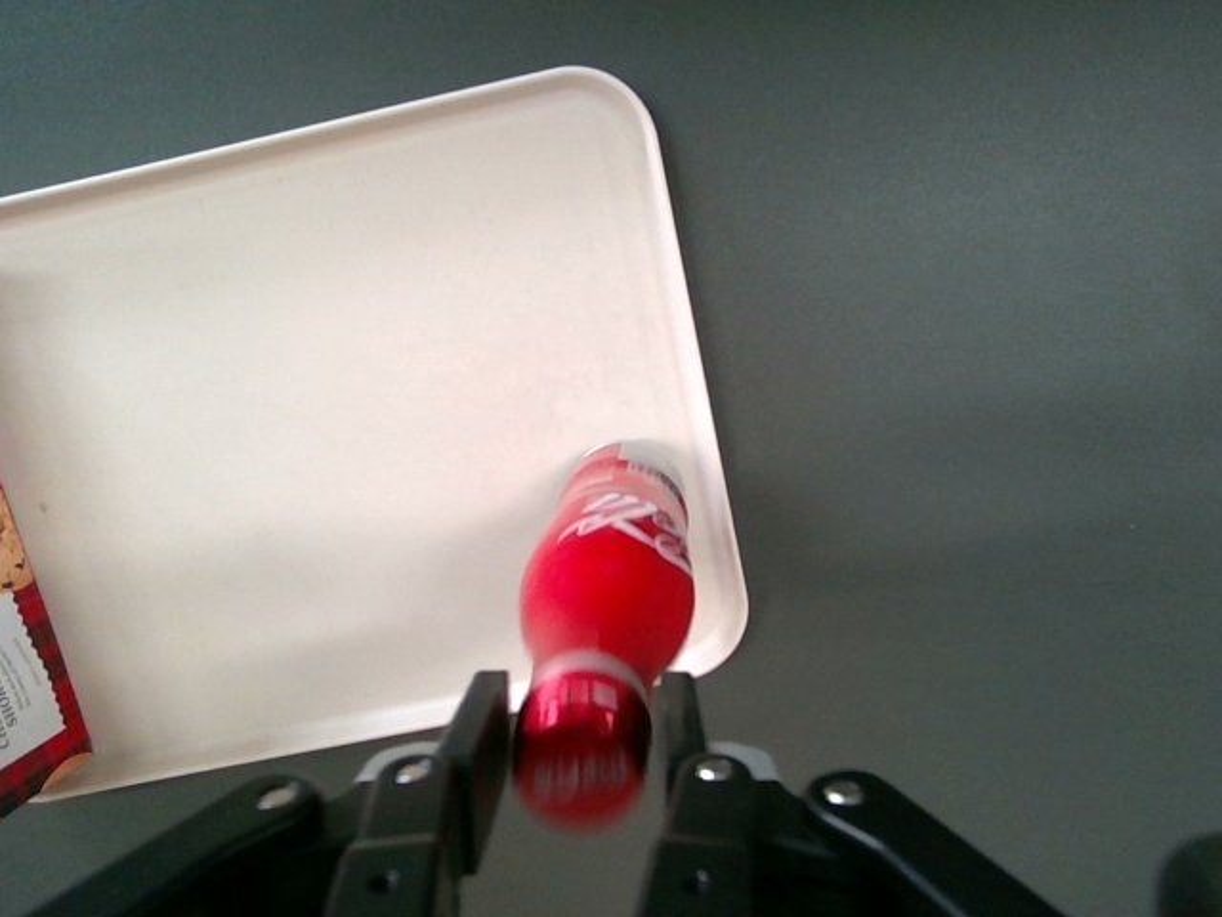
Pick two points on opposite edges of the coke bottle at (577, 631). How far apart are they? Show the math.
True size ~ 4.1 cm
Edge pixels: (519, 614), (673, 661)
Size in the image = sqrt((673 - 519)**2 + (661 - 614)**2) = 161 px
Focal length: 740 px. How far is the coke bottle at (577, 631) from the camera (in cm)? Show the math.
Depth = focal length * true size / size in the image = 740 * 4.1 / 161 = 18.8 cm
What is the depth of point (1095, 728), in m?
0.346
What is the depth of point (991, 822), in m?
0.354
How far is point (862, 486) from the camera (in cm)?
33.0
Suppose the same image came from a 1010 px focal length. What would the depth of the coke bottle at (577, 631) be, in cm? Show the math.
Depth = focal length * true size / size in the image = 1010 * 4.1 / 161 = 25.7 cm
